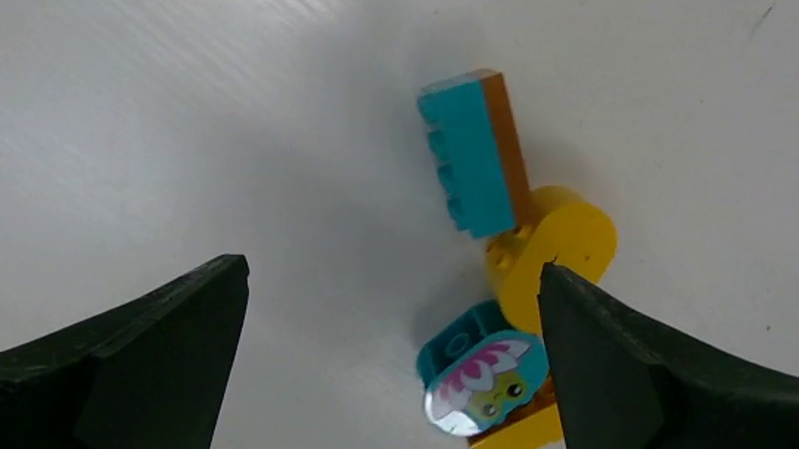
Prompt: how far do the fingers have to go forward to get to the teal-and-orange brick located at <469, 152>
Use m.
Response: I'd say 0.082 m.

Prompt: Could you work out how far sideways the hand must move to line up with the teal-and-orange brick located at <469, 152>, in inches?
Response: About 1.1 in right, I think.

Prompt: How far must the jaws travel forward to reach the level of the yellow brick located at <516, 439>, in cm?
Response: I'd say 0.8 cm.

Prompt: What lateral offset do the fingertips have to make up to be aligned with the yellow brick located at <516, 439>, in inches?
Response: It's 2.2 in right.

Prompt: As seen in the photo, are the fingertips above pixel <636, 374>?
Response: Yes.

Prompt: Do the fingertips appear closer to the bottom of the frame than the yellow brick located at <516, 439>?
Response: No.

